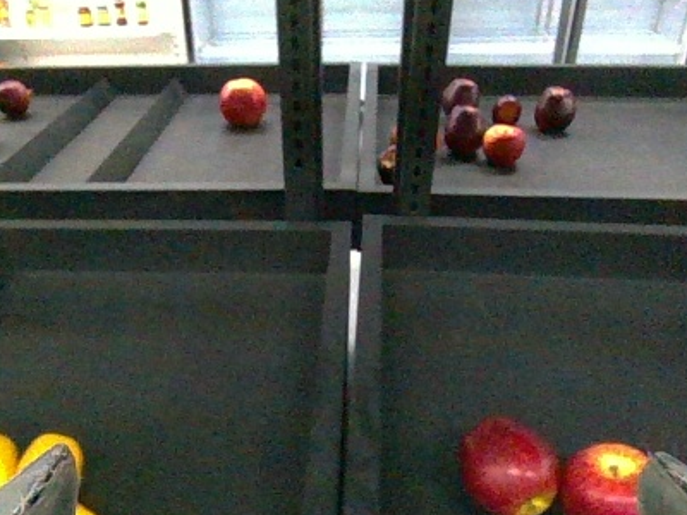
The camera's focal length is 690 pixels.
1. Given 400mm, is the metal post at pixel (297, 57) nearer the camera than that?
no
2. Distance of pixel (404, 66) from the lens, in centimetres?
84.1cm
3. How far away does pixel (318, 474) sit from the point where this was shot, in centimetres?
52.2cm
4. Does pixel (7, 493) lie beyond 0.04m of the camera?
yes
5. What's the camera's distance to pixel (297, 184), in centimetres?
90.8cm
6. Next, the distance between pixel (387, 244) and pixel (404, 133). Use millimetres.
147mm
